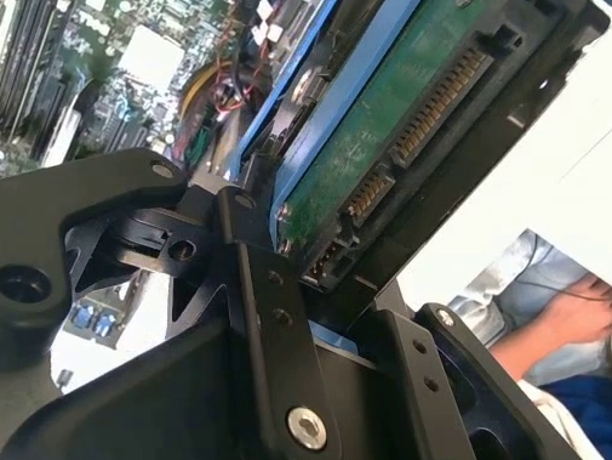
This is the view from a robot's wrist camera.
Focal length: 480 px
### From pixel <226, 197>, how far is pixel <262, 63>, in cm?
29.6 cm.

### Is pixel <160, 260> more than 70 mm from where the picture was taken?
Yes.

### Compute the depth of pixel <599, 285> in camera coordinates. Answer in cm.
95.5 cm.

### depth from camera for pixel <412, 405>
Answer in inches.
3.3 in.

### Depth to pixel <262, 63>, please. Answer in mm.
382 mm.

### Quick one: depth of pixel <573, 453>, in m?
0.097 m.

